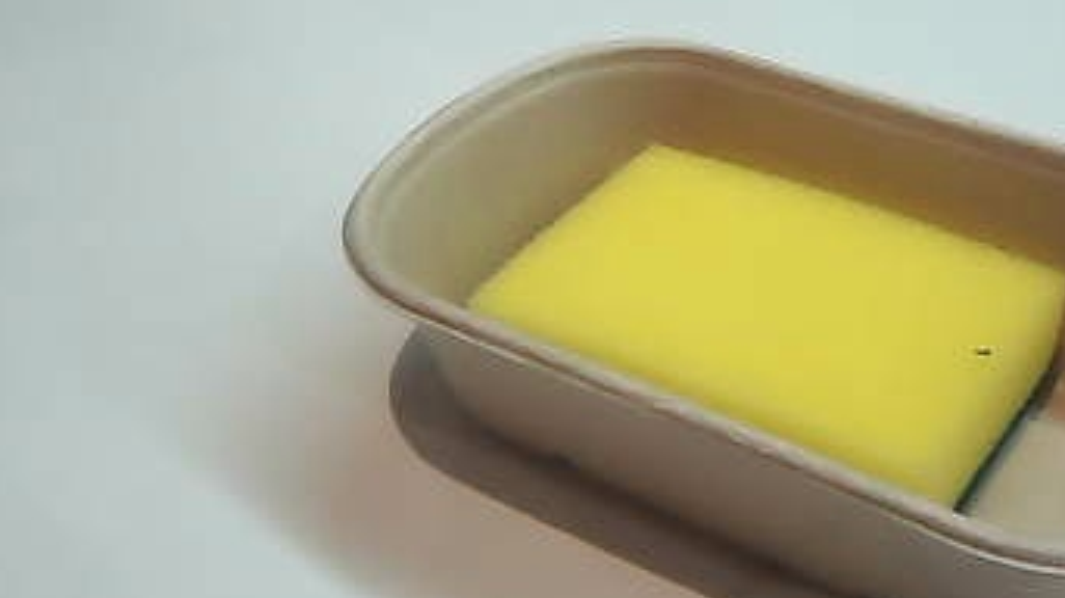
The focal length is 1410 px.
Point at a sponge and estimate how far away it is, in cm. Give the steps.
Pixel: (876, 337)
Edge pixels: (568, 209), (1026, 397)
Size in pixels = sqrt((1026 - 568)^2 + (397 - 209)^2) = 495 px
Physical size ≈ 10.2 cm
Depth = focal length * physical size / size in pixels = 1410 * 10.2 / 495 = 29.1 cm
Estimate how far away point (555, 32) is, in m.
0.44
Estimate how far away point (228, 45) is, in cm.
43.9
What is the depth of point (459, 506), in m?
0.28
